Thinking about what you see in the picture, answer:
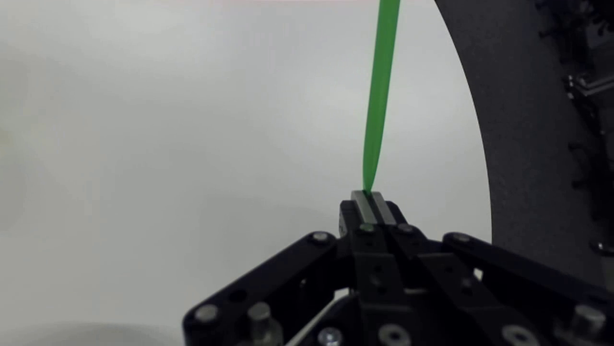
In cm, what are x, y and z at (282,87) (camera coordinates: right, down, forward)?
(-2.6, -11.0, 42.4)

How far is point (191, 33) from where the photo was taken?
1.231 feet

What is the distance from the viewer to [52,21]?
0.306m

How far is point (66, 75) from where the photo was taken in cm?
30.2

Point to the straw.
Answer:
[379, 96]

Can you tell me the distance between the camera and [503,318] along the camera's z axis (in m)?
0.075

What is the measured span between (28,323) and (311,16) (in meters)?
0.470

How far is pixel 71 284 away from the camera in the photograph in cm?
27.1

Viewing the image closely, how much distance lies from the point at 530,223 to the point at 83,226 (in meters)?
2.263

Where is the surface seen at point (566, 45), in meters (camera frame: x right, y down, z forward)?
(2.105, -1.006, 2.615)

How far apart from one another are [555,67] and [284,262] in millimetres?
3327

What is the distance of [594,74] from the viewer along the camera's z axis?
8.244 ft

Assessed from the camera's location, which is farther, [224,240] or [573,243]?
[573,243]

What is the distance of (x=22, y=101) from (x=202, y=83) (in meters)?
0.159

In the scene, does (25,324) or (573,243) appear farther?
(573,243)

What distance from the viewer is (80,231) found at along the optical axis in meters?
0.281

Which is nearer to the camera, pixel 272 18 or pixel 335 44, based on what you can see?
pixel 272 18

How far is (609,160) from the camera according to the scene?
245.1 cm
